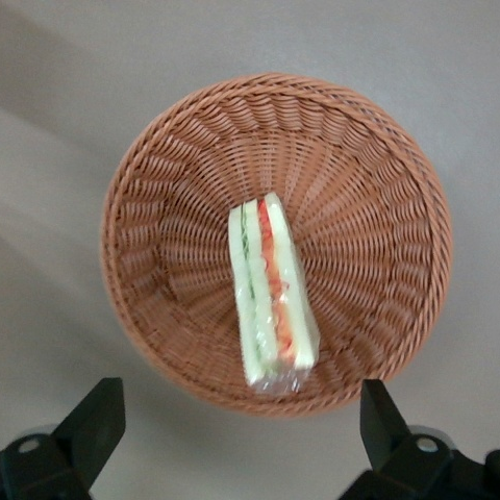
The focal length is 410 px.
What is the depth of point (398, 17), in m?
0.331
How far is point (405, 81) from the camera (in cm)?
34.2
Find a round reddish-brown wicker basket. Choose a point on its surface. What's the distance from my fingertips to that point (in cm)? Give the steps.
Where the fingertips would meet: at (245, 384), depth ≈ 16.3 cm
Round reddish-brown wicker basket: at (377, 176), depth ≈ 34.9 cm
Forward = object depth - fingertip depth = 34.9 - 16.3 = 18.6 cm
Right of the fingertips ≈ 10.0 cm
Down from the fingertips ≈ -12.1 cm
Straight-line distance = √(forward² + right² + down²) = √(18.6² + 10.0² + (-12.1)²) = 24.3 cm
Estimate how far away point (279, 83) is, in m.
0.307
